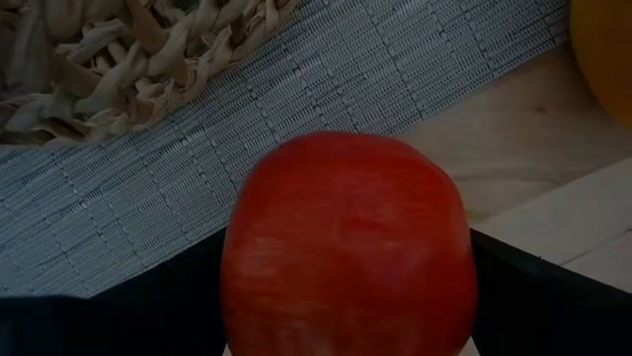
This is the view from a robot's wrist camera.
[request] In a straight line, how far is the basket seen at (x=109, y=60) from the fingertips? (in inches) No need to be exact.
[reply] 3 inches
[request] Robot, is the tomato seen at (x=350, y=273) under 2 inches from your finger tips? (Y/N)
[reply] Y
